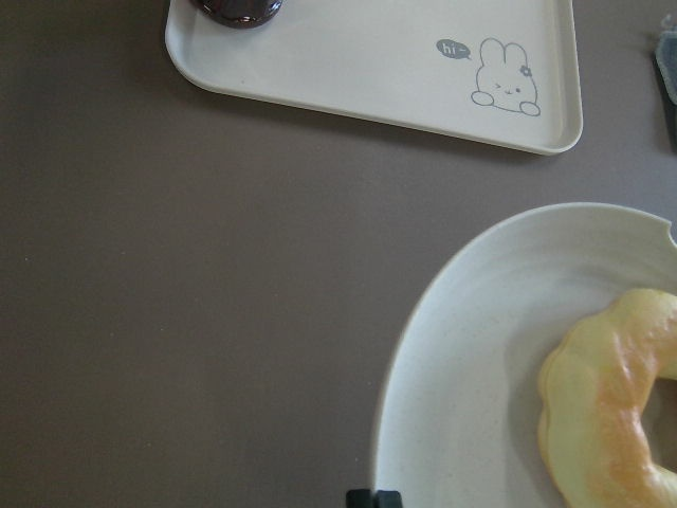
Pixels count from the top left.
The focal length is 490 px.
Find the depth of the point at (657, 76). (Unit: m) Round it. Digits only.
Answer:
0.43
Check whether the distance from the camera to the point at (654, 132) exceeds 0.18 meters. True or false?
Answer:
true
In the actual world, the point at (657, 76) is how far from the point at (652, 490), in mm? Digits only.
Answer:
397
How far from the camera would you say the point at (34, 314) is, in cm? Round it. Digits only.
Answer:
26
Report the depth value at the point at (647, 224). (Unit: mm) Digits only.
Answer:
199
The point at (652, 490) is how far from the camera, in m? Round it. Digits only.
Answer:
0.17
